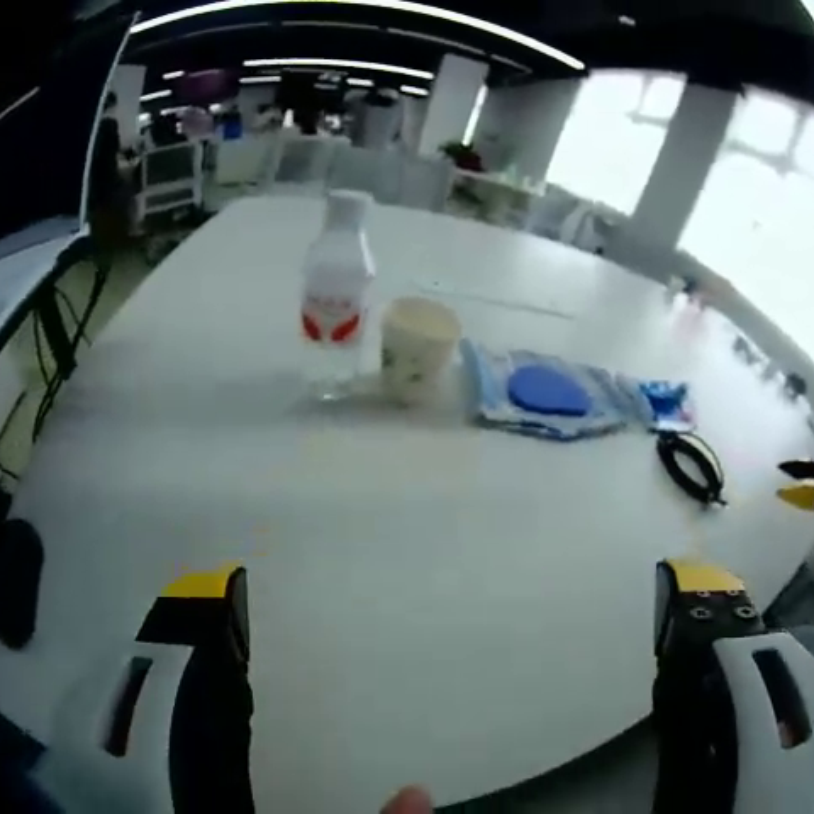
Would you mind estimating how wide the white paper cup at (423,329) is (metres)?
0.059
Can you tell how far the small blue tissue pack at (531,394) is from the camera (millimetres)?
378
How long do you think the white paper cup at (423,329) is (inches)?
3.7
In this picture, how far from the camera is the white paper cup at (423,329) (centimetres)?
30.0
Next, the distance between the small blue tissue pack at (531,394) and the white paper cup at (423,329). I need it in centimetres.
14.6
